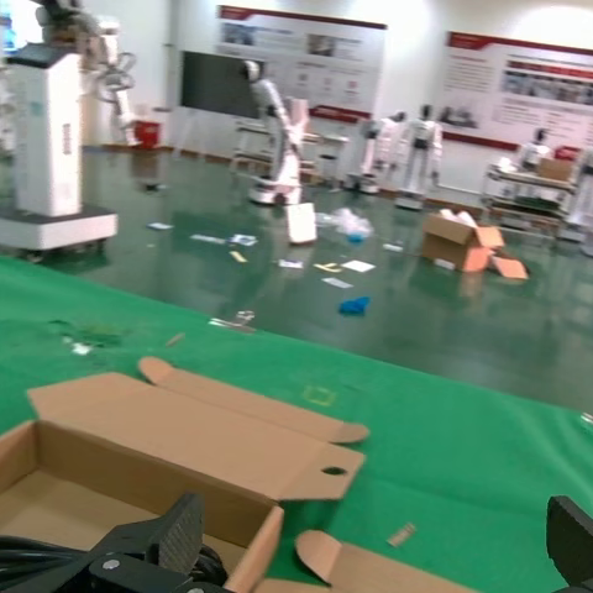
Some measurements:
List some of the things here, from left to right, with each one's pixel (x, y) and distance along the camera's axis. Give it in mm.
- black display screen: [214, 83], 6041 mm
- white humanoid robot: [287, 127], 4959 mm
- wall poster board: [334, 64], 5892 mm
- white paper sheet: [357, 266], 3924 mm
- white humanoid robot: [383, 143], 5968 mm
- white humanoid robot: [423, 136], 5788 mm
- open brown cardboard box: [467, 248], 4076 mm
- open brown cardboard box: [554, 169], 5412 mm

